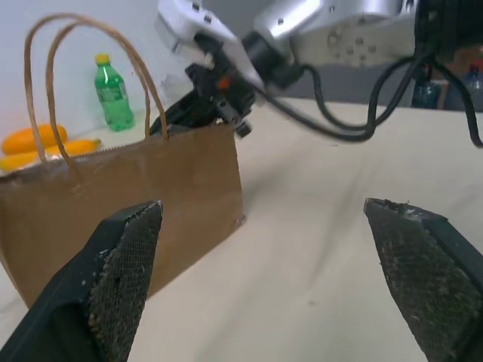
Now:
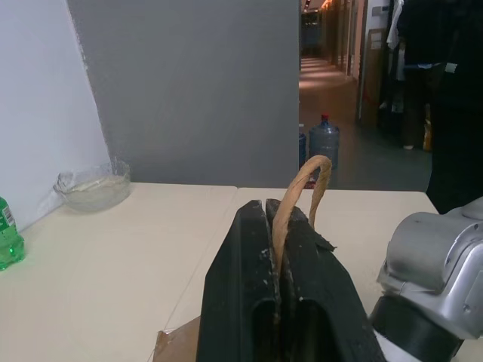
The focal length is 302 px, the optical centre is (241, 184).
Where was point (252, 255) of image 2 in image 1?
on the gripper
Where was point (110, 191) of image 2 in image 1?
hidden
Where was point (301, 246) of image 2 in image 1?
on the gripper
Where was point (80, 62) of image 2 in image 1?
out of view
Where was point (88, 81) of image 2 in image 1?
out of view
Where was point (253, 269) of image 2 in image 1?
on the gripper
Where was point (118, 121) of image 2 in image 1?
hidden
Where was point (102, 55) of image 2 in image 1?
out of view
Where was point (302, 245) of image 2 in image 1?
on the gripper
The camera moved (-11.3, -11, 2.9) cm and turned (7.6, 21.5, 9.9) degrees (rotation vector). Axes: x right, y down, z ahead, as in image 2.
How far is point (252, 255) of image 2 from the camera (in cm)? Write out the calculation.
In image 1: it moves with the camera, so can't triangulate
Depth ≈ 6.4 cm
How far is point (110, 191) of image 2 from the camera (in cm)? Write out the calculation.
In image 1: hidden, so can't triangulate
Depth ≈ 65.7 cm
